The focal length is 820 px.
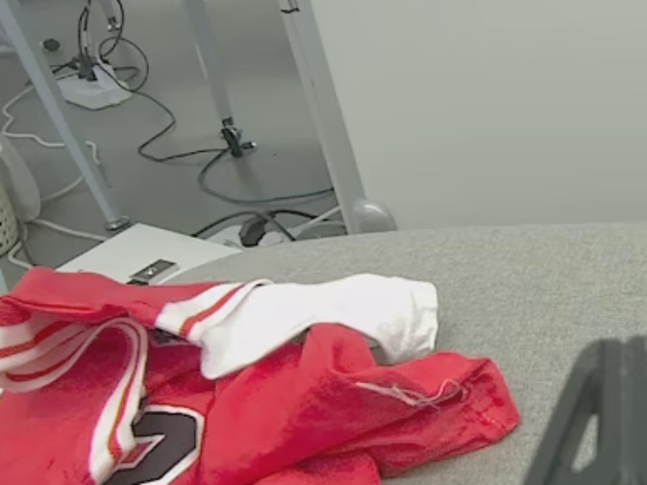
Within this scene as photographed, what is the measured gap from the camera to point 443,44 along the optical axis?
64.3 centimetres

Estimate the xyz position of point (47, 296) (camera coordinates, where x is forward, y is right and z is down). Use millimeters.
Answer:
(326, -92, 20)

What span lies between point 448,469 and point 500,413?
1.11 inches

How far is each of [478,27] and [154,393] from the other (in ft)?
1.331

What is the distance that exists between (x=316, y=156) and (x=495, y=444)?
1.145 m

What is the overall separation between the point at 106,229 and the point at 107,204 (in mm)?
40

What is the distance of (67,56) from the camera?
210.6cm

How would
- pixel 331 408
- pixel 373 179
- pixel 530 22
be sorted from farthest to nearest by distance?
pixel 373 179 → pixel 530 22 → pixel 331 408

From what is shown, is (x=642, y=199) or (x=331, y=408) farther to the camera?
(x=642, y=199)

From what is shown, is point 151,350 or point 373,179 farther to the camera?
point 373,179

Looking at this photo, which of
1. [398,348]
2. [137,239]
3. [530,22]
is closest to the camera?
[398,348]

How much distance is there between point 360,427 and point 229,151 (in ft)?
4.105

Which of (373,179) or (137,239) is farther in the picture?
(137,239)

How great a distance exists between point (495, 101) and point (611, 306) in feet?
1.087

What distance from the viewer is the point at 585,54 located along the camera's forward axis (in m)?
0.596

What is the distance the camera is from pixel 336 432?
28.2 cm

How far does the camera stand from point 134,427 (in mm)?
314

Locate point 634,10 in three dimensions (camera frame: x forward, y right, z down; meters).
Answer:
(0.564, 0.216, -0.170)

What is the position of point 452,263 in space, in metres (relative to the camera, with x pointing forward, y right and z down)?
(0.428, 0.065, 0.010)

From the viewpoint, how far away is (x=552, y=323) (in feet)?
1.149

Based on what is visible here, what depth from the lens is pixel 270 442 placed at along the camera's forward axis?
281 mm

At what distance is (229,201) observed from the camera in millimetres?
1338

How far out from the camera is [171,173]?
4.869 feet
